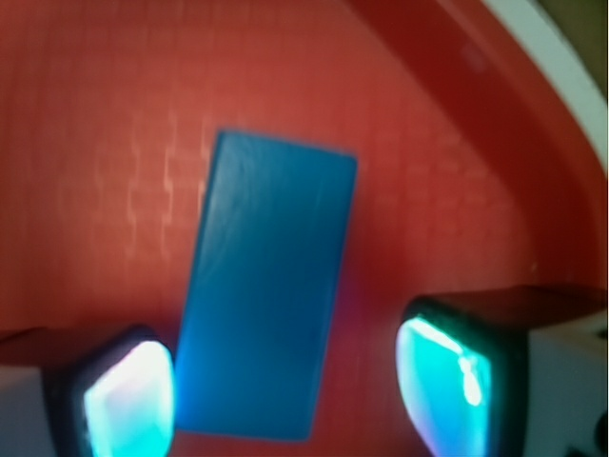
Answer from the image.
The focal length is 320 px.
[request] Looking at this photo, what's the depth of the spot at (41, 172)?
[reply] 93 mm.
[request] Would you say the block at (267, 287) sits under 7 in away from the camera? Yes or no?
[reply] Yes.
